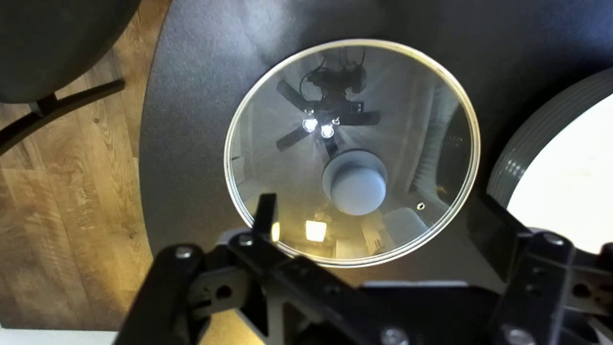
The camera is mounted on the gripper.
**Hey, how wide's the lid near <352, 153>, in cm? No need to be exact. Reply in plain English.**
Measured across, the lid near <352, 153> comes to 26 centimetres.

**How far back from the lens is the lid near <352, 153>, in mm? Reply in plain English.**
The estimated depth of the lid near <352, 153> from the camera is 343 millimetres.

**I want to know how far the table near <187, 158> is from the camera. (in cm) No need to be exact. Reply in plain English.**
The table near <187, 158> lies at roughly 37 centimetres from the camera.

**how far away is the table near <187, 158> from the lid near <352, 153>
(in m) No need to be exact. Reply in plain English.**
In the real scene, the lid near <352, 153> and the table near <187, 158> are separated by 0.17 metres, point to point.

